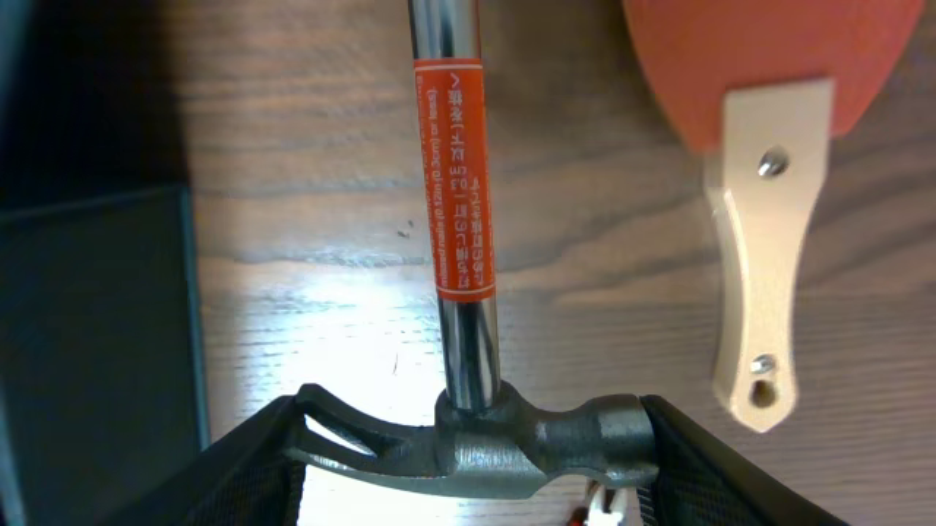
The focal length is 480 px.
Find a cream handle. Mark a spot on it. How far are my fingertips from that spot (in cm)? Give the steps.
Where the fingertips would meet: pixel (462, 435), depth ~ 9.5 cm
Cream handle: pixel (765, 176), depth ~ 15.8 cm
Forward = object depth - fingertip depth = 15.8 - 9.5 = 6.3 cm
Right of the fingertips ~ 10.2 cm
Down from the fingertips ~ -6.3 cm
Straight-line distance = sqrt(forward**2 + right**2 + down**2) = sqrt(6.3**2 + 10.2**2 + (-6.3)**2) = 13.5 cm
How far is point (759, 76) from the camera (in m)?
0.151
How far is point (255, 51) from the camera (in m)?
0.166
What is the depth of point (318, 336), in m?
0.194
